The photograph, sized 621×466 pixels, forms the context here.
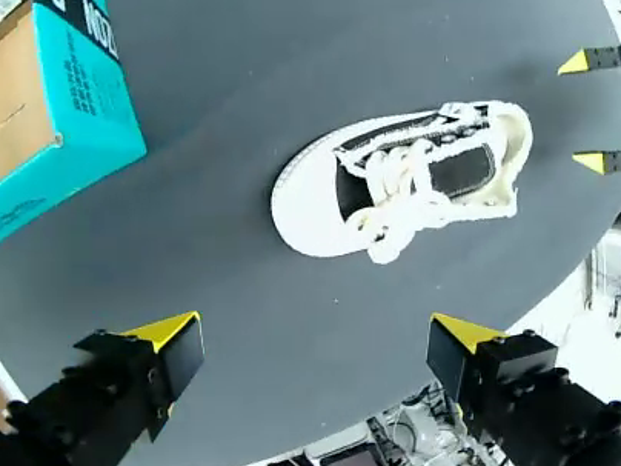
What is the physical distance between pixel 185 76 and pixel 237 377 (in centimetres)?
29.4

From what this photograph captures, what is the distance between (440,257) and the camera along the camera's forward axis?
321 millimetres

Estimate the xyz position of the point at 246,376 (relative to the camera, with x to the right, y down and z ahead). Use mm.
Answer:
(-65, 148, 308)

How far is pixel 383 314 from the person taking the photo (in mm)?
321

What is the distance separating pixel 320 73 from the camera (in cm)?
26.6

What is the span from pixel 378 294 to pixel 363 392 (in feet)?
0.41

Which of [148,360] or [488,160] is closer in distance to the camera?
[148,360]

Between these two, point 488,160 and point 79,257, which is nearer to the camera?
point 488,160

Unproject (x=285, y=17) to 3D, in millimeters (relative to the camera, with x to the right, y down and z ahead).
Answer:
(-24, -196, 251)

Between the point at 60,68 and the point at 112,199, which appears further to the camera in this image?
the point at 112,199

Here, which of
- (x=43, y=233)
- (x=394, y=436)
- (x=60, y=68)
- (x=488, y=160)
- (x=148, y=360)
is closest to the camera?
(x=148, y=360)

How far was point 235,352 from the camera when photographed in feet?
0.99

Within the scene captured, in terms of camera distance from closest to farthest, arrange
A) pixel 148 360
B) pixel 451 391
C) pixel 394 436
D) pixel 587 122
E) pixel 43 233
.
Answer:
pixel 148 360 → pixel 451 391 → pixel 43 233 → pixel 587 122 → pixel 394 436

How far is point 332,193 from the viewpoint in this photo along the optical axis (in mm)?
234

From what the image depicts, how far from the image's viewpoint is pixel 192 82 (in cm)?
24.9

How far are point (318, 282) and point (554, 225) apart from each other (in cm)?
32.7

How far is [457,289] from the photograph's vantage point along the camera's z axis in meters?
0.33

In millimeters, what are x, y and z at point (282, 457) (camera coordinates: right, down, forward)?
(-137, 1064, 1265)

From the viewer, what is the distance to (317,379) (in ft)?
1.06

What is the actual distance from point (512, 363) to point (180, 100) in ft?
0.94

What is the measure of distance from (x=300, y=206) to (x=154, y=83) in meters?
0.17

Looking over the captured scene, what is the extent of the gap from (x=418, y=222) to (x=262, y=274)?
0.15 meters

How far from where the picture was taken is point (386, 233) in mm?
224
